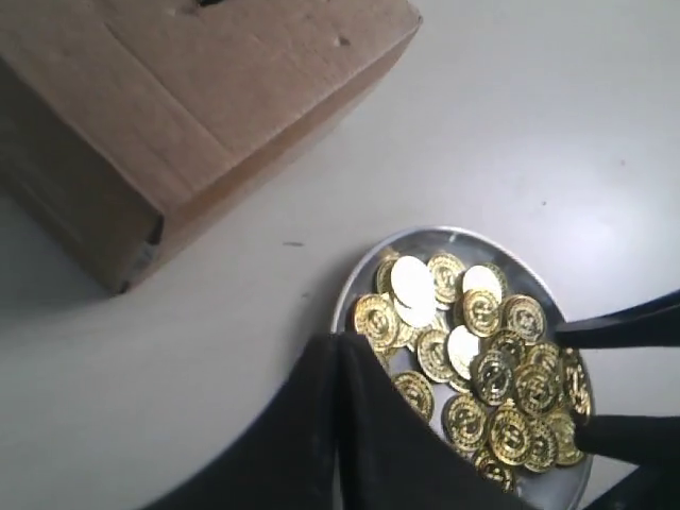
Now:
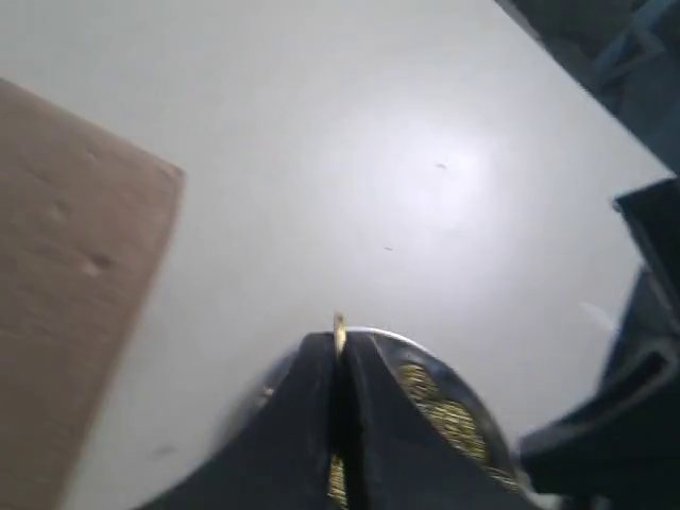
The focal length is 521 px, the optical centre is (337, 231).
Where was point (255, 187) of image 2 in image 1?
[441, 100]
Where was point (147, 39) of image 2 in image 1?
out of view
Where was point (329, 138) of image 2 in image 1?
[520, 93]
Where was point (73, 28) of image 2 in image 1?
out of view
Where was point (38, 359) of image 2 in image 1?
[283, 79]
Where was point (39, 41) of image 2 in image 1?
out of view
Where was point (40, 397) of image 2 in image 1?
[276, 105]
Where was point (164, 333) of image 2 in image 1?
[331, 171]
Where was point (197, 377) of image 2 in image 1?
[344, 218]
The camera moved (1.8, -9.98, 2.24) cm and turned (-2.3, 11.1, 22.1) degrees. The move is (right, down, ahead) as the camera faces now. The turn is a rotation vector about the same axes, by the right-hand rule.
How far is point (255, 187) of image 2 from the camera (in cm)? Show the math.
In image 1: (441, 100)
Lens distortion: small
Without the rotation = (441, 100) rotated by (2.3, -11.1, -22.1) degrees = (281, 69)
Shift in y = 69 − 187 = -118 px
Pixels from centre = 69 − 231 = -162 px
Depth = (focal length × move down − pixels from centre × move ahead) ÷ shift = (521 × (-9.98) − (-162) × 2.24) ÷ (-118) = (-5199.58 − (-362.88)) ÷ (-118) = -4836.7 ÷ (-118) = 41.0 cm
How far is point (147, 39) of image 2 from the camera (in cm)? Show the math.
In image 1: out of view, so can't triangulate
Depth ≈ 44.1 cm
